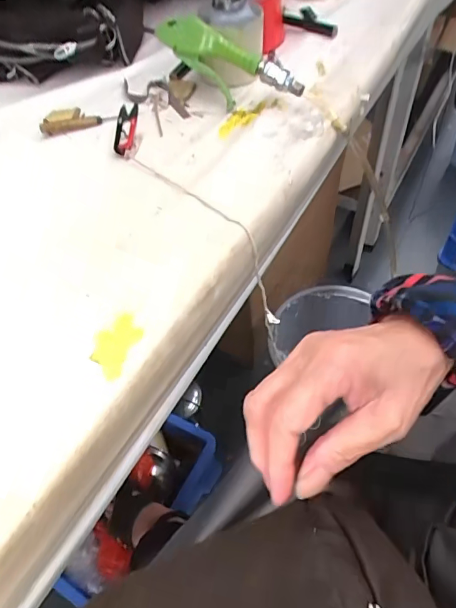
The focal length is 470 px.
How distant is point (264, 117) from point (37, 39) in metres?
0.290

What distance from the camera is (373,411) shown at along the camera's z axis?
0.228 m

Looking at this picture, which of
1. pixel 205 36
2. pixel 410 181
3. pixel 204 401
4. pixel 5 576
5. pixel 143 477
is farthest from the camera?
pixel 410 181

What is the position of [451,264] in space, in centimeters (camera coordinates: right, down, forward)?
(53.0, -9.4, 110.8)

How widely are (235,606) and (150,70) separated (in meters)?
0.540

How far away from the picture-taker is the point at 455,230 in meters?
1.036

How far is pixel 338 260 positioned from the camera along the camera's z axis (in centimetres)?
108.8

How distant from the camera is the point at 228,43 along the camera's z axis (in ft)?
1.611

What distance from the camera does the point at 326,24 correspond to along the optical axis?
528 mm

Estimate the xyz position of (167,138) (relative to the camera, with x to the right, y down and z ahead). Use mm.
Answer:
(-66, -178, 506)

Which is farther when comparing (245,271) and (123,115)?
(123,115)

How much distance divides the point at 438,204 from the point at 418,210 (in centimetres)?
7.6

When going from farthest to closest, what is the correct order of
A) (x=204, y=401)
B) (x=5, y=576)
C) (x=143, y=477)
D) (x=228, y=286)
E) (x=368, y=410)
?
(x=204, y=401)
(x=143, y=477)
(x=228, y=286)
(x=5, y=576)
(x=368, y=410)

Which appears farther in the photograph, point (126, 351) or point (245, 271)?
point (245, 271)

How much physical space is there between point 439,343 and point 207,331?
0.779ft

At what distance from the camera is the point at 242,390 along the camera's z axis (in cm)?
100.3

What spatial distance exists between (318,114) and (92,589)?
29.84 inches

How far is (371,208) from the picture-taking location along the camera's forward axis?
3.275 ft

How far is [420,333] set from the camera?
245mm

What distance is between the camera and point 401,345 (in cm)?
23.4

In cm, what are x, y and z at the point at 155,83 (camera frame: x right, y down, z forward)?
(-8.5, -26.0, 55.2)

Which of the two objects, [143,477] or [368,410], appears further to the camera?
[143,477]

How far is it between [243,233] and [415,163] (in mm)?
894
